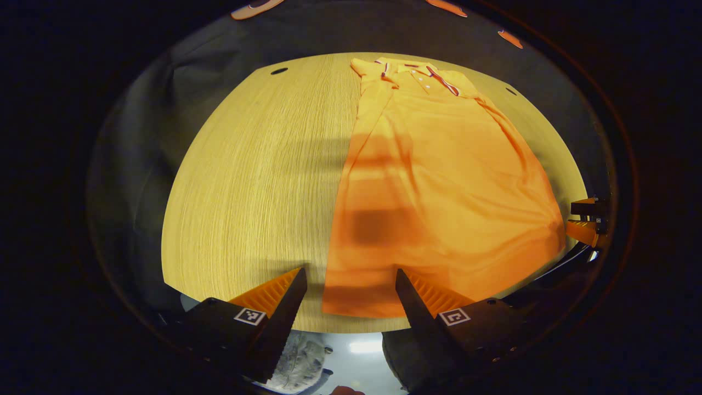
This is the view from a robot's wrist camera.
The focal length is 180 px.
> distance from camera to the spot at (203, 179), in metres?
0.230 meters
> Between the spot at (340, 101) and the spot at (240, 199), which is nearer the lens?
the spot at (240, 199)
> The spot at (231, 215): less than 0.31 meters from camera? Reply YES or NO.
YES
